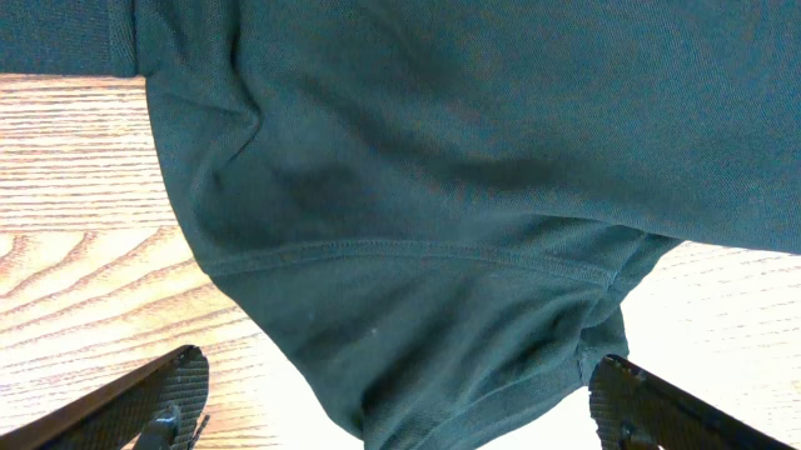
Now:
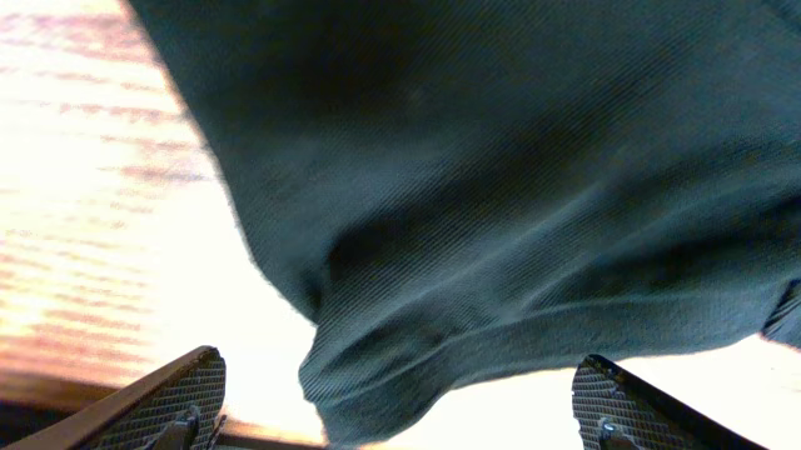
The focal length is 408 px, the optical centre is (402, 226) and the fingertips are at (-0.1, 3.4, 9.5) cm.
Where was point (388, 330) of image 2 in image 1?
[398, 432]
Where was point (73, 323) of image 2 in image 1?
out of view
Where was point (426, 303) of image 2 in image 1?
[414, 413]
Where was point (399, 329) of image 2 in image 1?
[404, 430]
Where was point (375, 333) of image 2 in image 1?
[393, 435]
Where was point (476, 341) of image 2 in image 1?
[449, 427]
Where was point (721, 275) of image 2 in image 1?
[547, 355]
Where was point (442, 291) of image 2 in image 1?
[420, 405]
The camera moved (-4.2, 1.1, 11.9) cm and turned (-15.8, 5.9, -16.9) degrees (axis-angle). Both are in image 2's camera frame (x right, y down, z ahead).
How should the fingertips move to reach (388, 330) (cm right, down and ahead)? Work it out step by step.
Match in image 1: (398, 432)
Lens distortion: small
Without the rotation = (398, 432) rotated by (15.8, -5.9, 16.9) degrees = (319, 293)
Parallax in x = 319 - 388 = -69 px
Pixels from centre = 319 - 402 = -83 px
Depth = (focal length * move right - pixels from centre * move ahead) / parallax = (408 * (-4.2) - (-83) * 11.9) / (-69) = (-1713.6 - (-987.7)) / (-69) = -725.9 / (-69) = 10.5 cm
Right of the camera = (x - centre x) * depth / focal length = (388 - 402) * 10.5 / 408 = -0.4 cm
Down from the camera = (y - centre y) * depth / focal length = (330 - 226) * 10.5 / 408 = 2.7 cm
From the fingertips = (right, down, depth) - fingertips = (-0.4, 2.7, 10.5) - (-0.1, 3.4, 9.5) = (-0.3, -0.7, 1.0) cm
Is that point where the fingertips would close? maybe
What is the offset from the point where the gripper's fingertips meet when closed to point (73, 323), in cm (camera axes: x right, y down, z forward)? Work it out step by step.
Match in image 1: out of view, so can't triangulate
Depth by eye ≈ 12.4 cm
Right of the camera ≈ -10.2 cm
Down from the camera ≈ 3.0 cm
From the fingertips = (right, down, depth) - fingertips = (-10.2, 3.0, 12.4) - (-0.1, 3.4, 9.5) = (-10.1, -0.4, 2.9) cm
Is that point where the fingertips would close? no
